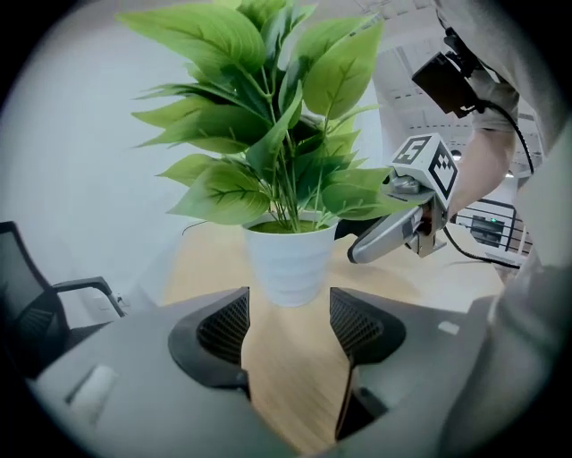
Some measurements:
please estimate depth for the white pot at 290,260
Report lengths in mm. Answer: 116 millimeters
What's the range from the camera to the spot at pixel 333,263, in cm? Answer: 24.5 centimeters
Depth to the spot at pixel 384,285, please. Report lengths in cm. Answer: 16.9 centimeters
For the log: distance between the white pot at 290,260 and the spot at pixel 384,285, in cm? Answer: 16.4 centimeters
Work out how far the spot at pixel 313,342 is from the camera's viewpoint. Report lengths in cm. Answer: 10.5 centimeters
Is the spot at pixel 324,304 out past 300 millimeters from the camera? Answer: no
